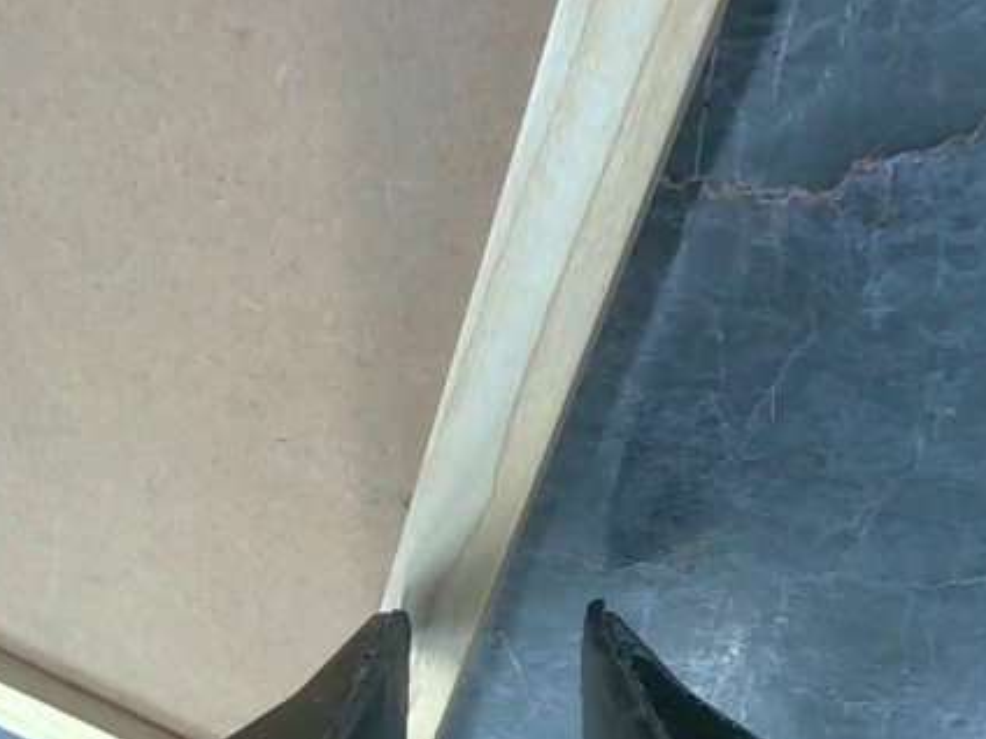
The brown board @ (5, 235), left or right of the fingertips, and how much in cm?
Left 7.1 cm
In the left-right direction, how far is the wooden strip @ (636, 17) from the fingers in cm?
Right 1.5 cm
How far does the hand need to go straight ahead to be even with the wooden strip @ (636, 17) in cm?
Roughly 2.4 cm
How far in the gripper's pointing direction does the brown board @ (5, 235) lie beyond the fingertips in cm?
Roughly 4.3 cm
